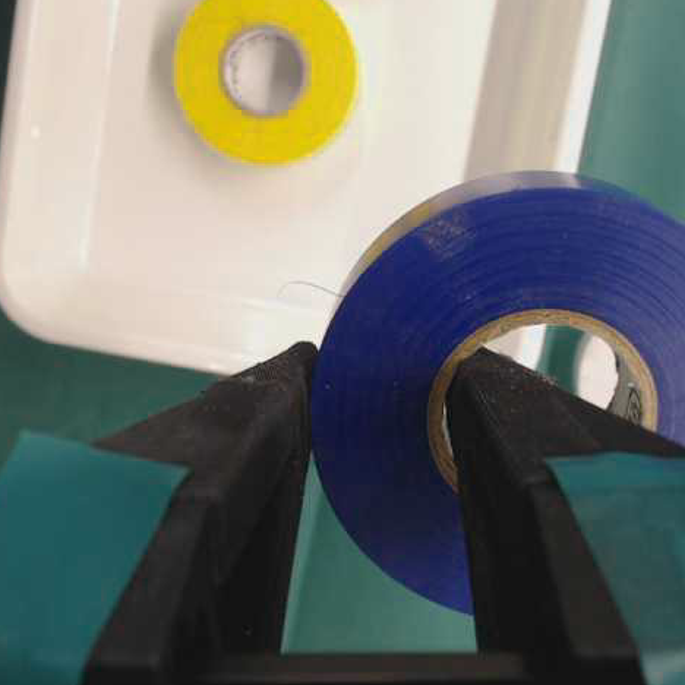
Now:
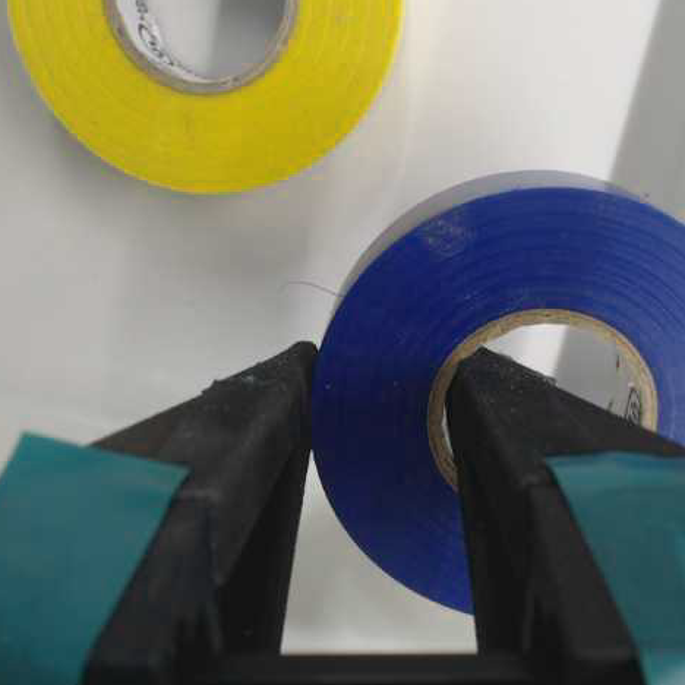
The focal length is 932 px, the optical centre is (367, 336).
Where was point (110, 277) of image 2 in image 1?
[212, 220]
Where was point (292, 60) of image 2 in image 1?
[302, 104]
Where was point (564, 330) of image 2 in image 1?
hidden
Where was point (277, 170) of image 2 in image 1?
[296, 156]
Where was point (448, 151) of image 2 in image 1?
[381, 149]
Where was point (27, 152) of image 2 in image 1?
[171, 158]
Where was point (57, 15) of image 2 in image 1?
[194, 88]
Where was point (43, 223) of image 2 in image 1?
[178, 194]
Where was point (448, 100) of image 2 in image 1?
[379, 124]
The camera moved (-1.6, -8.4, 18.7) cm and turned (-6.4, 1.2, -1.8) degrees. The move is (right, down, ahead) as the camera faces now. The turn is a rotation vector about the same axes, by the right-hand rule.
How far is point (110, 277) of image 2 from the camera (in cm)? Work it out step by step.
In image 1: (212, 220)
Lens distortion: small
With the camera's turn undone = (212, 220) rotated by (6.4, -1.2, 1.8) degrees = (194, 106)
Shift in y = 106 − 277 = -171 px
Pixels from centre = 106 − 336 = -230 px
Depth = (focal length × move down − pixels from centre × move ahead) ÷ shift = (932 × (-8.4) − (-230) × 18.7) ÷ (-171) = (-7828.8 − (-4301)) ÷ (-171) = -3527.8 ÷ (-171) = 20.6 cm
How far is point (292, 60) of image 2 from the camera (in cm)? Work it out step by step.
In image 1: (302, 104)
Lens distortion: small
With the camera's turn undone = (302, 104) rotated by (6.4, -1.2, 1.8) degrees = (289, -13)
Shift in y = -13 − 60 = -73 px
Pixels from centre = -13 − 336 = -349 px
Depth = (focal length × move down − pixels from centre × move ahead) ÷ shift = (932 × (-8.4) − (-349) × 18.7) ÷ (-73) = (-7828.8 − (-6526.3)) ÷ (-73) = -1302.5 ÷ (-73) = 17.8 cm
